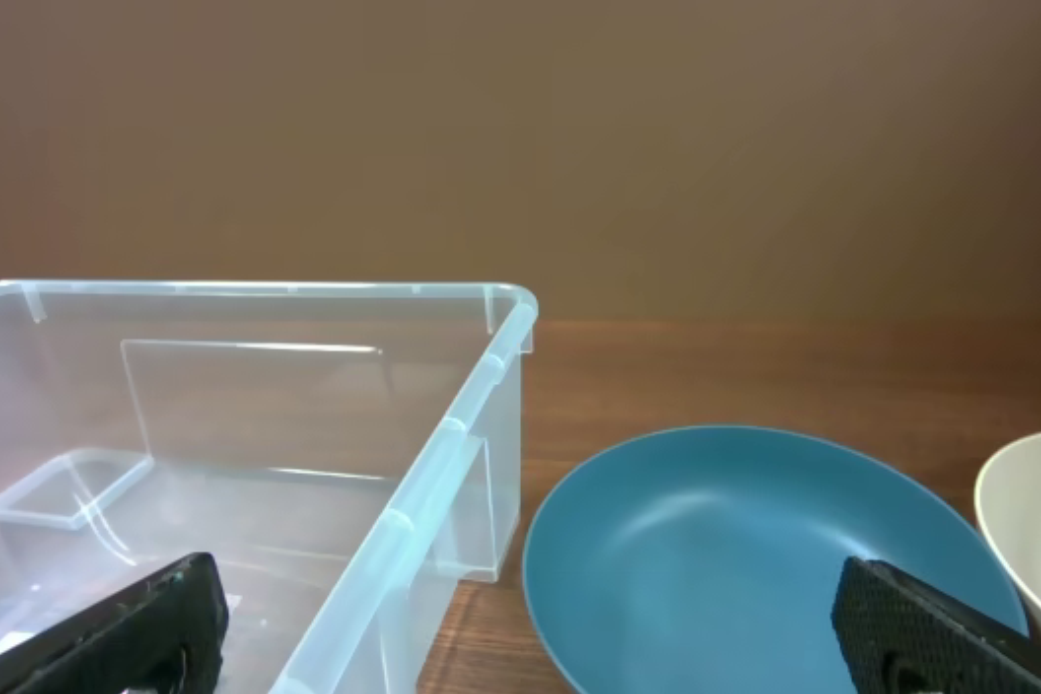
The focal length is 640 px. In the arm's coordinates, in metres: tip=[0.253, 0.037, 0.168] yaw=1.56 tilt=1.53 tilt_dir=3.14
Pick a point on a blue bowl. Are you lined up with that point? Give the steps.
Blue bowl: pixel (698, 531)
Spot straight below the gripper: below the image
Error right in the image ≈ 0.071 m
Error up in the image ≈ 0.207 m
Image right, in the arm's axes = (cos(yaw), sin(yaw)) = (cos(1.56), sin(1.56)) = (0.011, 1.000)
Image up, in the arm's axes = (-sin(yaw), cos(yaw)) = (-1.000, 0.011)
Move = error right × image right + error up × image up = 0.071 × (0.011, 1.000) + 0.207 × (-1.000, 0.011) = (-0.206, 0.073) m
New position = tip + move = (0.253, 0.037) + (-0.206, 0.073) = (0.047, 0.110) m
Distance to move = √((-0.206)² + 0.073²) = 0.219 m
Lined up (within 0.02 m)? 0.219 ≥ 0.02, so no
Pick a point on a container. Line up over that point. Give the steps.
Container: pixel (269, 424)
Spot straight below the gripper: below the image
Error right in the image ≈ -0.195 m
Error up in the image ≈ 0.282 m
Image right, in the arm's axes = (cos(yaw), sin(yaw)) = (cos(1.56), sin(1.56)) = (0.011, 1.000)
Image up, in the arm's axes = (-sin(yaw), cos(yaw)) = (-1.000, 0.011)
Move = error right × image right + error up × image up = -0.195 × (0.011, 1.000) + 0.282 × (-1.000, 0.011) = (-0.284, -0.192) m
New position = tip + move = (0.253, 0.037) + (-0.284, -0.192) = (-0.031, -0.155) m
Distance to move = √((-0.284)² + (-0.192)²) = 0.343 m
Already lined up (within 0.02 m)? 0.343 ≥ 0.02, so no
